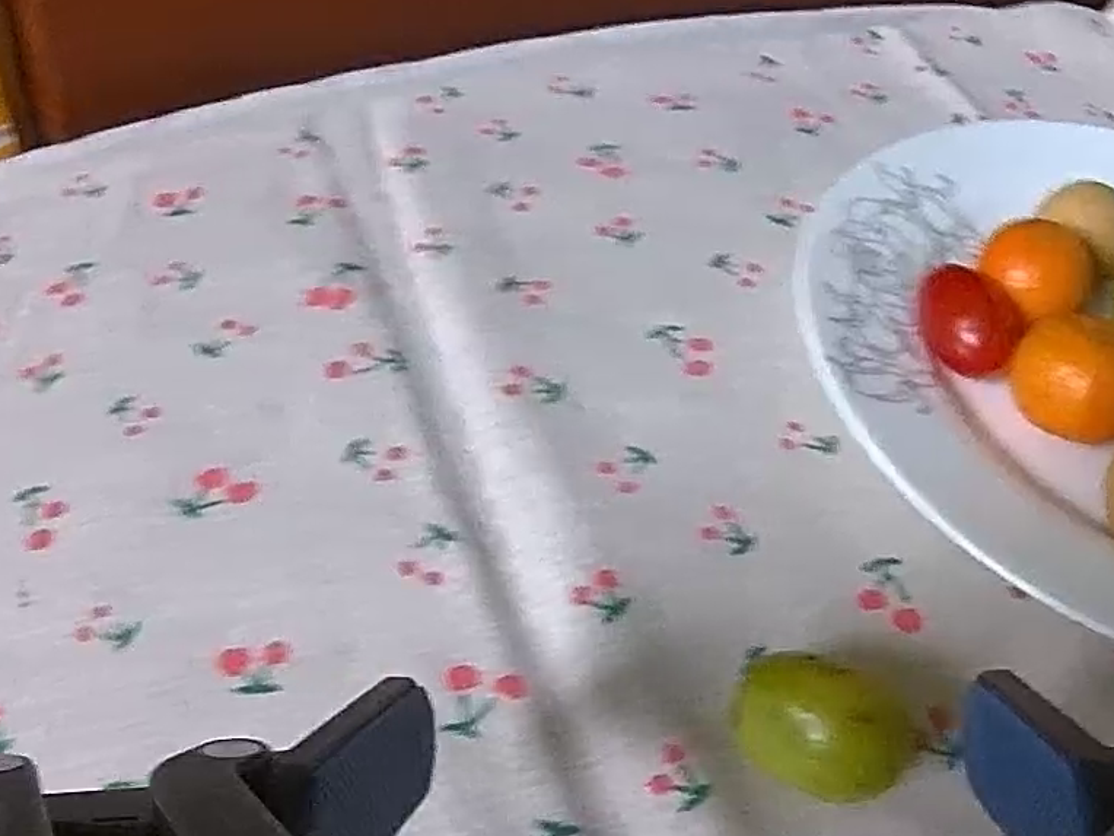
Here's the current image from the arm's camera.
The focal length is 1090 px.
> Give me the longest visible dimension of the green fruit near x=823, y=725.
(A) 3.2 centimetres (B) 6.9 centimetres (C) 1.5 centimetres (D) 0.7 centimetres
A
> Please report the distance between the lens and the cherry-print tablecloth near x=123, y=445.
(A) 22.0 centimetres (B) 34.3 centimetres
A
> Exceeds 3.4 centimetres in width: the green fruit near x=823, y=725?
(A) Yes (B) No
B
> what is distance of the green fruit near x=823, y=725 to the camera
(A) 17.1 centimetres (B) 12.0 centimetres
A
